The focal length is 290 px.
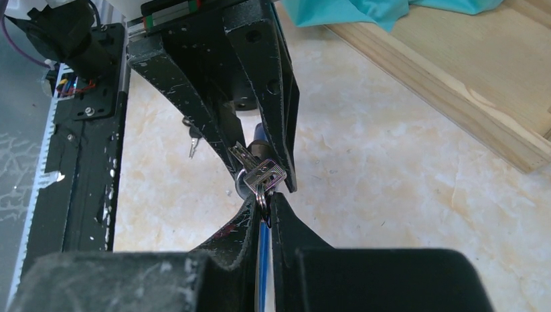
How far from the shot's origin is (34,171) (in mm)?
442

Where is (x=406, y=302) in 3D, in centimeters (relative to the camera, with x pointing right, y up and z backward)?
(1.4, -1.6, -3.0)

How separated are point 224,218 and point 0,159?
38.3cm

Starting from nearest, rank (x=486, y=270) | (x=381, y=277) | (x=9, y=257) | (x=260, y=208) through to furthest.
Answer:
(x=381, y=277) → (x=260, y=208) → (x=486, y=270) → (x=9, y=257)

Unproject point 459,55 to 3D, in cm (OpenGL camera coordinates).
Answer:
(27.7, 15.1, -43.1)

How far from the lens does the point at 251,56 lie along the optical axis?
0.142 metres

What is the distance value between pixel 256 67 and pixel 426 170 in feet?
1.039

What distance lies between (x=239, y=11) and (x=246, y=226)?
0.307ft

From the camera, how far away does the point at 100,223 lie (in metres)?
0.405

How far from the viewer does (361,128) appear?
41.2 cm

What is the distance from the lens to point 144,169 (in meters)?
0.430

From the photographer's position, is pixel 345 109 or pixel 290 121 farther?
pixel 345 109

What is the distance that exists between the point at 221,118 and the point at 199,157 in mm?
254

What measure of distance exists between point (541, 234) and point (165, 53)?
0.439 m

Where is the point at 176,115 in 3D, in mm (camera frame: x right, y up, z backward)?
(-156, 64, -457)

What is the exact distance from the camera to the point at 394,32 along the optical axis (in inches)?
18.11

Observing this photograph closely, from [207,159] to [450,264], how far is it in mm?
408

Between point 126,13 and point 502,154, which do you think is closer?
point 126,13

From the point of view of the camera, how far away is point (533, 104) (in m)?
0.389

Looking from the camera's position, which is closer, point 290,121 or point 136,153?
point 290,121

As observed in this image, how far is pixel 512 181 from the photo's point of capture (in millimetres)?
360

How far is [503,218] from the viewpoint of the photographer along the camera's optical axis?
346mm

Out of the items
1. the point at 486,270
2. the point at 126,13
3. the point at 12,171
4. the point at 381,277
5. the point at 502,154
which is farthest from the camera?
the point at 12,171
